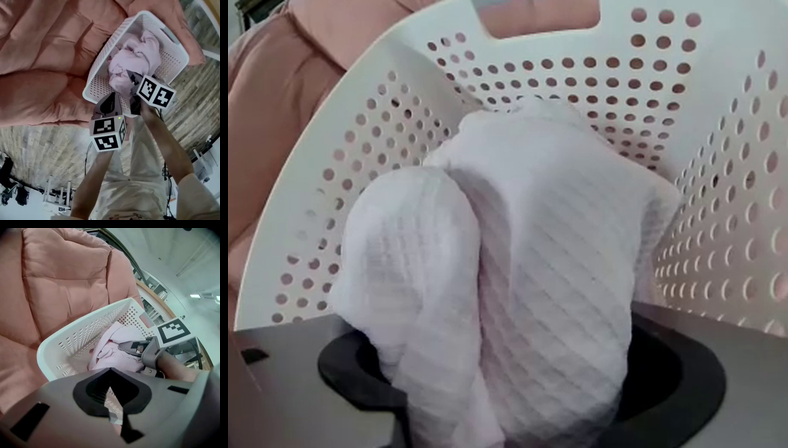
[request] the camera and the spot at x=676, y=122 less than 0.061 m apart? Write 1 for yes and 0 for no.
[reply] 0
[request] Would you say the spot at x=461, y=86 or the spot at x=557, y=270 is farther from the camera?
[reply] spot at x=461, y=86
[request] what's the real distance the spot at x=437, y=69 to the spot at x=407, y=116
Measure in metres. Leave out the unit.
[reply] 0.050
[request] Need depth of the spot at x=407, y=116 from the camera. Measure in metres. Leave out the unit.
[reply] 0.159
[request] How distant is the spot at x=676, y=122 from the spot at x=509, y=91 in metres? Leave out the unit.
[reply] 0.139
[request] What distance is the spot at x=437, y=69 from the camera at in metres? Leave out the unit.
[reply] 0.154
